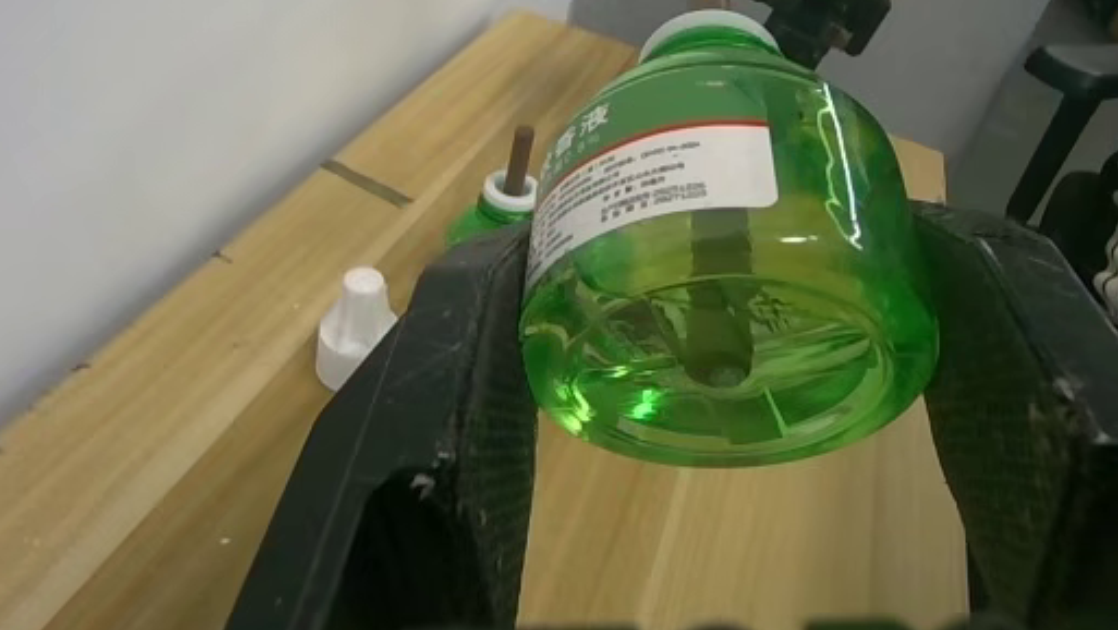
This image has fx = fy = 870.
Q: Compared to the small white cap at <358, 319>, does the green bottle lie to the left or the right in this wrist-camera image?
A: Right
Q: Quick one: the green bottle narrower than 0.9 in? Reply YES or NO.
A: NO
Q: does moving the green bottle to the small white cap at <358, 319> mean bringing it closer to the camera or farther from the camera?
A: Farther
